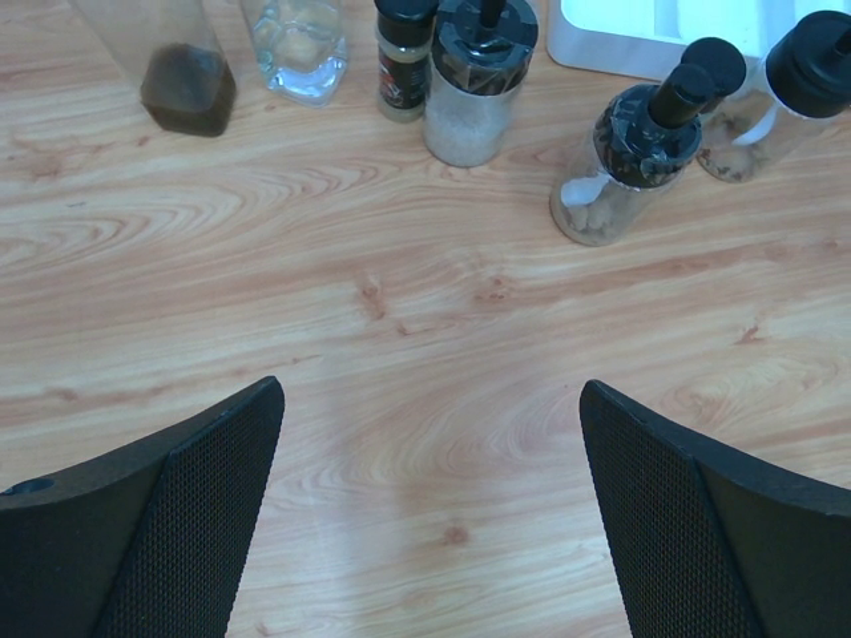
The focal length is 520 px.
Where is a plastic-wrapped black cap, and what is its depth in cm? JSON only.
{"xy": [406, 20], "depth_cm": 30.7}
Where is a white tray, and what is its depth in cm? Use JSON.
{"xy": [636, 39], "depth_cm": 39.1}
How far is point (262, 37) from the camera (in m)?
0.346
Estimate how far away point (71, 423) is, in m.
0.335
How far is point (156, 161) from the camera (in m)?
0.381
